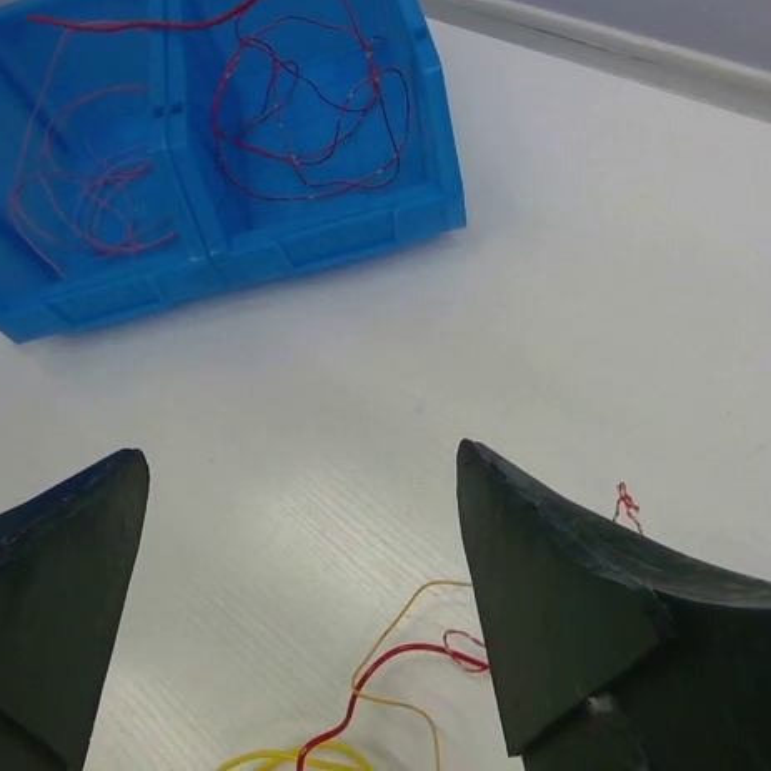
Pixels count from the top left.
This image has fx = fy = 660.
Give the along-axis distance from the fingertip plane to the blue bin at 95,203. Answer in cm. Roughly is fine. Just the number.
35
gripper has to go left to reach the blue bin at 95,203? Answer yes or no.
Yes.
